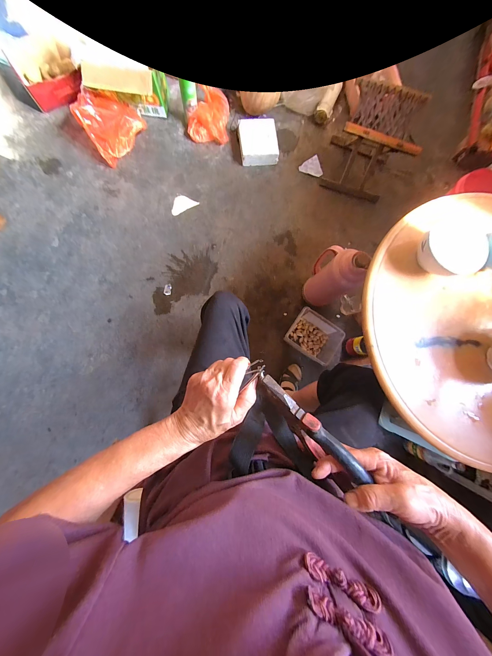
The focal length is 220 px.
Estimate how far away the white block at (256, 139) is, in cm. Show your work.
Opposite edges: (258, 117), (258, 166)
Real size ≈ 22.3 cm
Apparent size = 166 - 117 = 49 px
Distance = focal length · real size / apparent size = 220 · 22.3 / 49 = 100.1 cm
